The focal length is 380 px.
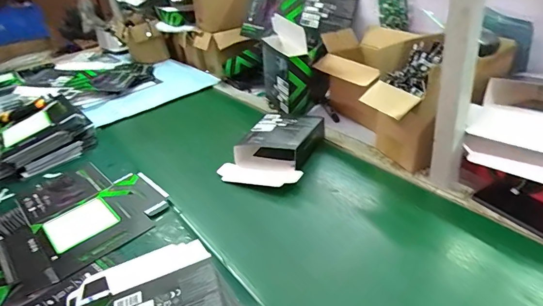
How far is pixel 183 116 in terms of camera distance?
1.241 metres

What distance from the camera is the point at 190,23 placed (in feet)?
5.076

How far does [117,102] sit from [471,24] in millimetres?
1093

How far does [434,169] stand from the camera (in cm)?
74.5

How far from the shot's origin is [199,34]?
1.491m

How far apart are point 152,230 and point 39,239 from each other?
218 mm

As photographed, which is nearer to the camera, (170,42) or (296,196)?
(296,196)

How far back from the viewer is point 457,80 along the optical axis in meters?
0.647

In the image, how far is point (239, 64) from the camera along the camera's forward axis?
1368 millimetres

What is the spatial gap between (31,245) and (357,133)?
793 mm

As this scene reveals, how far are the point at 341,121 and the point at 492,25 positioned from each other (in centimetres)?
42.4

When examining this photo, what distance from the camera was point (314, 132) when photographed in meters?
0.933

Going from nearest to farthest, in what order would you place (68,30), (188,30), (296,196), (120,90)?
(296,196) → (120,90) → (188,30) → (68,30)

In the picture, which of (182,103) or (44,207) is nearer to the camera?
(44,207)

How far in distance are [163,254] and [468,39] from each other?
0.600 m

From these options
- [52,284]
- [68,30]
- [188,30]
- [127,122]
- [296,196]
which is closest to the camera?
[52,284]

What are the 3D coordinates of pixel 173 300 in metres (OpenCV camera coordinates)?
(-0.140, 0.211, 0.551)

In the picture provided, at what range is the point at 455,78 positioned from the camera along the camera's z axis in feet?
2.119

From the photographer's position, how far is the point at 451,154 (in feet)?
2.338

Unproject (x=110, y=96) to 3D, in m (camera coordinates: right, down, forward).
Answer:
(-0.546, -0.190, 1.301)

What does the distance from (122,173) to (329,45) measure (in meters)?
0.671

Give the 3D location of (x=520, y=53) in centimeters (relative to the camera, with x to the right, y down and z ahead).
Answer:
(50.5, -20.1, 77.9)

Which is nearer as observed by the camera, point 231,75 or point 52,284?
point 52,284
